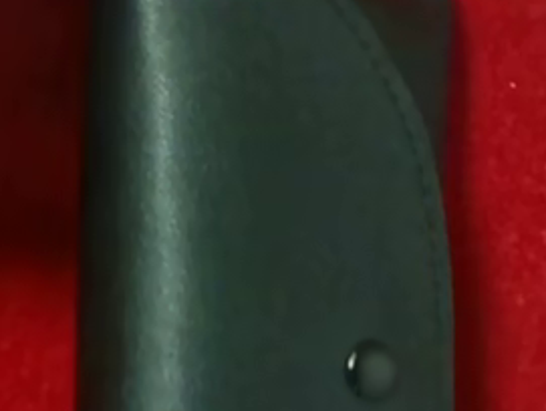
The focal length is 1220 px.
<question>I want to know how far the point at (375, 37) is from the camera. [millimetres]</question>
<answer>221</answer>
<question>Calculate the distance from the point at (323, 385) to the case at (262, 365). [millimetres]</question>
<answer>11</answer>
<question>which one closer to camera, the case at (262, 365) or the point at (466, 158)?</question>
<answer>case at (262, 365)</answer>
